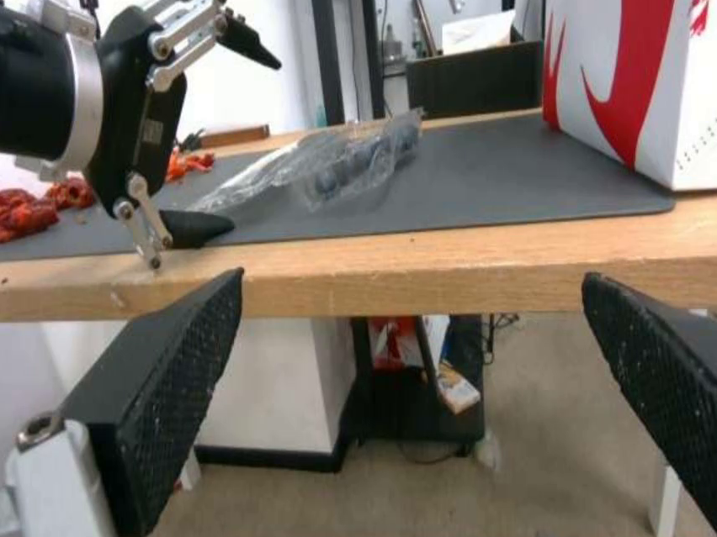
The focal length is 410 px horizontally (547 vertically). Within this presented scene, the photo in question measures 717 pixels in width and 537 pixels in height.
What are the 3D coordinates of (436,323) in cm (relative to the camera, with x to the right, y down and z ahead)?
(25.0, 13.4, 129.3)

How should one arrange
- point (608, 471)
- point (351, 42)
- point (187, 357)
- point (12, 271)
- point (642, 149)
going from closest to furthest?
point (187, 357) < point (642, 149) < point (12, 271) < point (608, 471) < point (351, 42)

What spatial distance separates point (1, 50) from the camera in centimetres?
17.3

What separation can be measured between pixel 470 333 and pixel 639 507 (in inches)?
25.54

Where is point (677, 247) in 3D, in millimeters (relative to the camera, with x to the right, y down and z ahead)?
(154, -8, 188)

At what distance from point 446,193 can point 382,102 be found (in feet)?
4.20

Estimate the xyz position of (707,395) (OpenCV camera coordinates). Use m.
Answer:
(0.064, 0.018, 0.072)

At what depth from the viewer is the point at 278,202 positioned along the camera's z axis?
1.226ft

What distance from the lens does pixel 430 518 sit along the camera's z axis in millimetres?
1009

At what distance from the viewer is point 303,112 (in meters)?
1.07

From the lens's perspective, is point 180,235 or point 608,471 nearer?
point 180,235

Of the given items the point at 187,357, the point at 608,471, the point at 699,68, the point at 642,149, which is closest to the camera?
the point at 187,357

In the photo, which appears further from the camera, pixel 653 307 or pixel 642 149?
pixel 642 149

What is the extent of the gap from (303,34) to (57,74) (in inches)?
37.78

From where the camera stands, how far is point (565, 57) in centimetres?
36.7

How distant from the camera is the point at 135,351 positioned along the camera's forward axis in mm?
85

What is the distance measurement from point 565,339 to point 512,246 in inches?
56.76

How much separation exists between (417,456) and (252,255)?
39.89 inches

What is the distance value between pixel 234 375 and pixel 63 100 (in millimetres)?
1075

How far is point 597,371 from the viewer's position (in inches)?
51.49

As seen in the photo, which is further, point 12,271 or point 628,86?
point 12,271

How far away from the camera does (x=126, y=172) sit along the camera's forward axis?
0.24 meters

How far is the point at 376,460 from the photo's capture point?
1.19 meters
